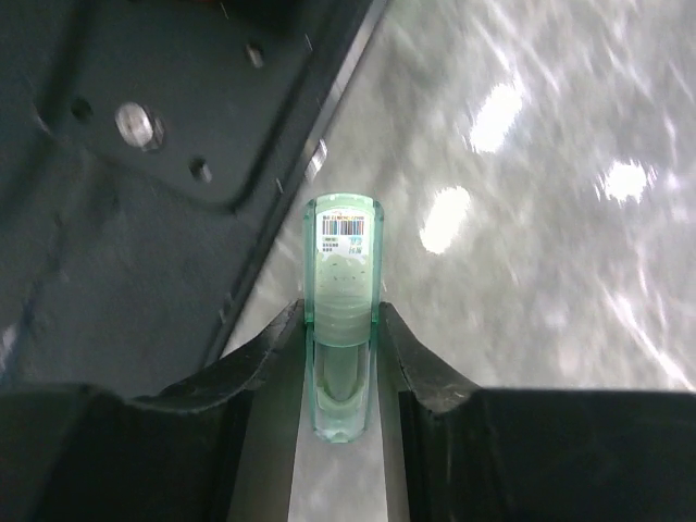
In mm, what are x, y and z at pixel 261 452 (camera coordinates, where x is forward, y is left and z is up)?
(76, 17, -35)

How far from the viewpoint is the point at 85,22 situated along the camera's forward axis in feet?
0.432

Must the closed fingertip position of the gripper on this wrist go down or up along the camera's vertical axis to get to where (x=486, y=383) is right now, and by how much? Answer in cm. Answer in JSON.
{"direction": "down", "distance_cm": 2.8}

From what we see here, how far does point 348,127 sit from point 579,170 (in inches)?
3.25

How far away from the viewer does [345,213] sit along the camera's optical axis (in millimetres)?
133

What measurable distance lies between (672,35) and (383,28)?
0.100 meters

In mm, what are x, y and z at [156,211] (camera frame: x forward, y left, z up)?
(145, 68, 16)

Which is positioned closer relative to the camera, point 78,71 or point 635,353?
point 78,71

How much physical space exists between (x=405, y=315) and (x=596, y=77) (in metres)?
0.106

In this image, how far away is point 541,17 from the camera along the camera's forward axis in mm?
144

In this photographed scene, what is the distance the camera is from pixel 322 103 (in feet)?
0.470

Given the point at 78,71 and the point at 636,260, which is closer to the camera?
the point at 78,71

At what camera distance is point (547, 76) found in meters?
0.146

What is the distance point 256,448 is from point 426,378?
0.033m

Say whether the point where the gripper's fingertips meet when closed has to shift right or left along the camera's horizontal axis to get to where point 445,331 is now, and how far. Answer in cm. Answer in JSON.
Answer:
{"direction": "right", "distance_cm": 3.8}

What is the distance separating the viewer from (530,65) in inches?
5.72

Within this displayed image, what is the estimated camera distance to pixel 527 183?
15.0cm

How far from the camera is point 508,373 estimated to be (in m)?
0.158

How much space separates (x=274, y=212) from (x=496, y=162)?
0.260ft

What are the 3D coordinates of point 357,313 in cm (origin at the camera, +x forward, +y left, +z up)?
(13.7, 0.0, -1.8)

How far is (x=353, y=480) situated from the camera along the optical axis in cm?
16.2

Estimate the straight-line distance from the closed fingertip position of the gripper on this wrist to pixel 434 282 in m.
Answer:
0.035

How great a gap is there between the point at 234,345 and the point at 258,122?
0.078 metres

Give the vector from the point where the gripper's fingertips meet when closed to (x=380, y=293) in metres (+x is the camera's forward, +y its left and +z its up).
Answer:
(0.004, -0.014, 0.006)
